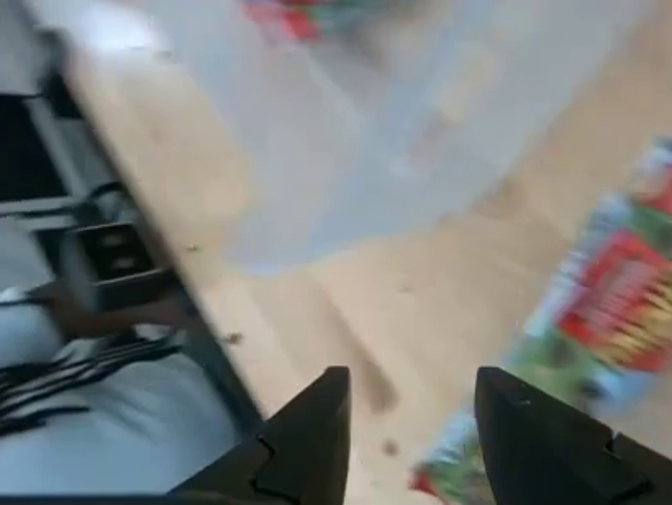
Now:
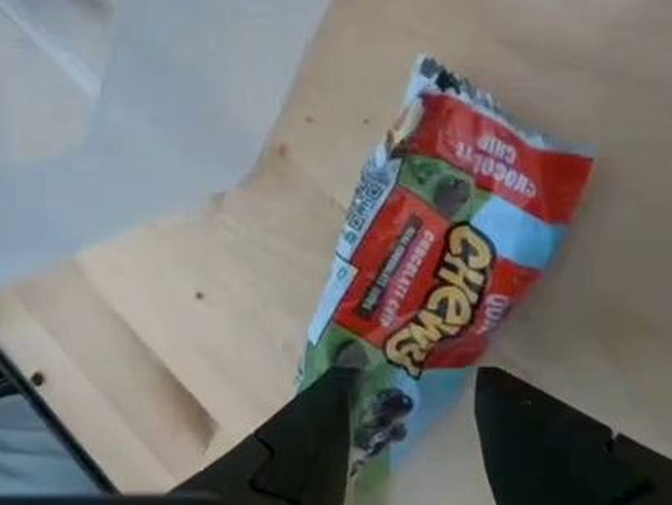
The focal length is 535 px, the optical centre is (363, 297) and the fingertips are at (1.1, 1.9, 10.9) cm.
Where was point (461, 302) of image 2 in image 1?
[666, 321]
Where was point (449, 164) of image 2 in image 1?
out of view
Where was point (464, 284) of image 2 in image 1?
out of view
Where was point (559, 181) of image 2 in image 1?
out of view
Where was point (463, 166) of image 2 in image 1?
out of view
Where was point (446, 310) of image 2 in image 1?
[652, 326]
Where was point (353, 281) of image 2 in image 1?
[573, 295]
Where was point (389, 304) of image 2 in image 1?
[602, 316]
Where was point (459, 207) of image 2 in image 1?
out of view
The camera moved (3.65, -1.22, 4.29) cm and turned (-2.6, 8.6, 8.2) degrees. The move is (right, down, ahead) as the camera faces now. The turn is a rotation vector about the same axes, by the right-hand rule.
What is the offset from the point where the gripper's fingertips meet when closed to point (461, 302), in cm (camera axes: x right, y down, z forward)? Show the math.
Same point in image 1: (666, 321)
Lens distortion: small
With the camera's turn undone = (666, 321) rotated by (2.6, -8.6, -8.2) degrees = (567, 261)
Parallax in x = 567 - 461 = 106 px
Pixels from centre = 567 - 363 = 204 px
Depth = (focal length · move right - pixels from centre · move ahead) / parallax = (535 · 3.65 - 204 · 4.29) / 106 = (1952.75 - 875.16) / 106 = 1077.59 / 106 = 10.2 cm
Right of the camera = (x - centre x) · depth / focal length = (461 - 363) · 10.2 / 535 = 1.9 cm
Down from the camera = (y - centre y) · depth / focal length = (302 - 297) · 10.2 / 535 = 0.1 cm
From the fingertips = (right, down, depth) - fingertips = (1.9, 0.1, 10.2) - (1.1, 1.9, 10.9) = (0.8, -1.8, -0.7) cm
Between the fingers? no
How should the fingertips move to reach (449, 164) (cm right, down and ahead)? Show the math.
Same point in image 1: out of view, so can't triangulate
Estimated depth ≈ 9.7 cm
Right of the camera = (x - centre x) · depth / focal length = (449 - 363) · 9.7 / 535 = 1.6 cm
Down from the camera = (y - centre y) · depth / focal length = (164 - 297) · 9.7 / 535 = -2.4 cm
From the fingertips = (right, down, depth) - fingertips = (1.6, -2.4, 9.7) - (1.1, 1.9, 10.9) = (0.5, -4.3, -1.2) cm
Between the fingers? no
